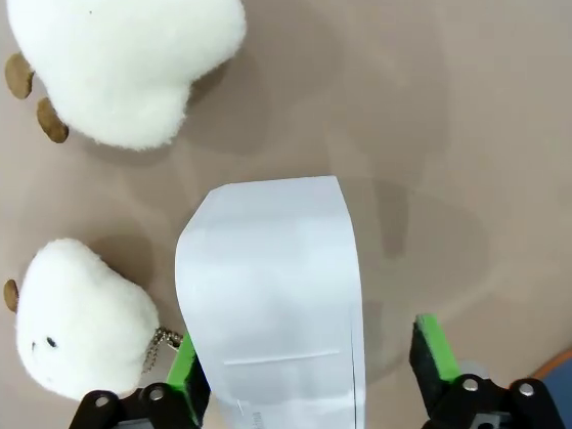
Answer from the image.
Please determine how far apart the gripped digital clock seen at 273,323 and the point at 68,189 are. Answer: 12.2 cm.
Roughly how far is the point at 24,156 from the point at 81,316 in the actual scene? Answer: 8.4 cm.
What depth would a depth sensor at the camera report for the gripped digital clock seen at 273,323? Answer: 9.1 cm.
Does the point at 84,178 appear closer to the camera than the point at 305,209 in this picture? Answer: No.
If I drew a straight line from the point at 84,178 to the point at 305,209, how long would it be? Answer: 10.8 cm.
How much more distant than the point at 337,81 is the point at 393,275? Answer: 2.9 cm.
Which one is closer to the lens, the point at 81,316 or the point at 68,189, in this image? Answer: The point at 81,316.
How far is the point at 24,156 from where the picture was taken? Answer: 14.6 cm.
